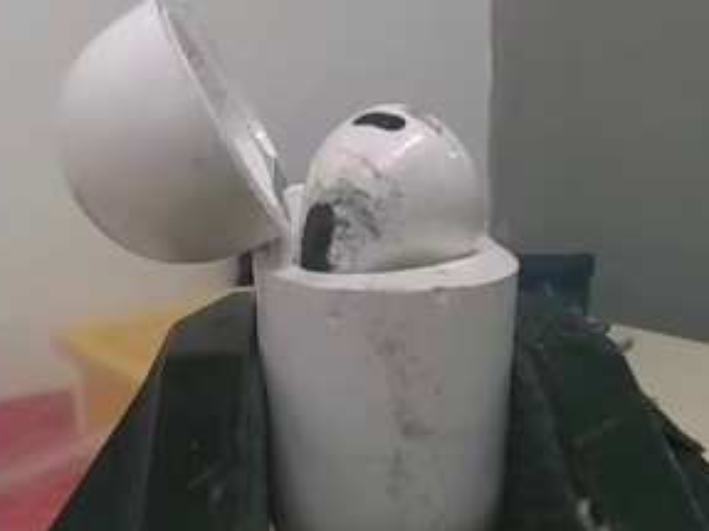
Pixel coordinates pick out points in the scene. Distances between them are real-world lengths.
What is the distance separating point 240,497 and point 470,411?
0.064ft

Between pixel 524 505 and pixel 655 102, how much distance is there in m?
0.814

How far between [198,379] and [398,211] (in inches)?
0.78

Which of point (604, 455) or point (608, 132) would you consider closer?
point (604, 455)

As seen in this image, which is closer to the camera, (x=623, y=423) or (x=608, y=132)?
(x=623, y=423)

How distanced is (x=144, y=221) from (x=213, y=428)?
0.054 ft

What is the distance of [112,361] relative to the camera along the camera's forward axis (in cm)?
50.7

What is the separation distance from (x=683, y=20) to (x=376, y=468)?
2.652ft

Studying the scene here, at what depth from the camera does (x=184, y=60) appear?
0.070 metres

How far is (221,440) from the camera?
68 millimetres

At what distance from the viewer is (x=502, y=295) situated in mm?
75

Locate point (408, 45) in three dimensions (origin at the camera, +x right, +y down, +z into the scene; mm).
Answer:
(47, -191, 852)

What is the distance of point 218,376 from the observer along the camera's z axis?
74 millimetres

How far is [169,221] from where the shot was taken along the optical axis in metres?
0.072

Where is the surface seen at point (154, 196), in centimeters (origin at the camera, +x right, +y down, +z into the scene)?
(-1.5, -0.5, 7.1)

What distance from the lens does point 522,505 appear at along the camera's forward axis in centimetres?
7.3

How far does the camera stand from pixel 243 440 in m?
0.068

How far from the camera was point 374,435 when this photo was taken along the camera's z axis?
0.073 meters

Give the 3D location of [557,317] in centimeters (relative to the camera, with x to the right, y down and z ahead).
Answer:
(1.7, 0.4, 8.3)
